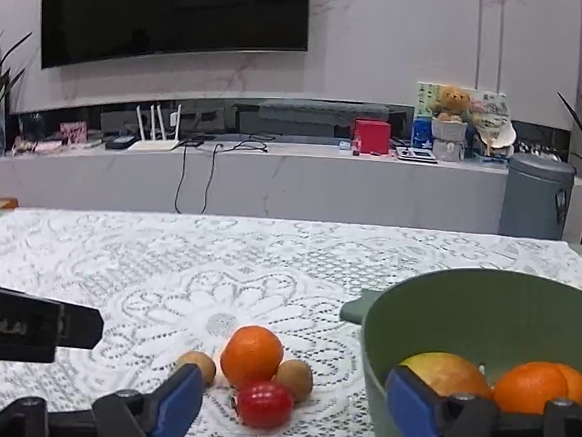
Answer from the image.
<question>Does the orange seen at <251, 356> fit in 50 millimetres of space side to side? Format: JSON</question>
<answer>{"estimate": true}</answer>
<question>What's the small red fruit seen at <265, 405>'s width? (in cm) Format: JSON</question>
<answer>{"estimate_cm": 3.5}</answer>
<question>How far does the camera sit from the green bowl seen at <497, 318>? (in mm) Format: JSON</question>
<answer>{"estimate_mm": 301}</answer>
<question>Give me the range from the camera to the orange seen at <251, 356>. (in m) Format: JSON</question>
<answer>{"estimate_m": 0.287}</answer>
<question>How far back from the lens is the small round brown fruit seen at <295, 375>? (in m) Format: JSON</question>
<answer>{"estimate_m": 0.286}</answer>
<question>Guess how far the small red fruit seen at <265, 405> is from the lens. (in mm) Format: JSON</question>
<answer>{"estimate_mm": 262}</answer>
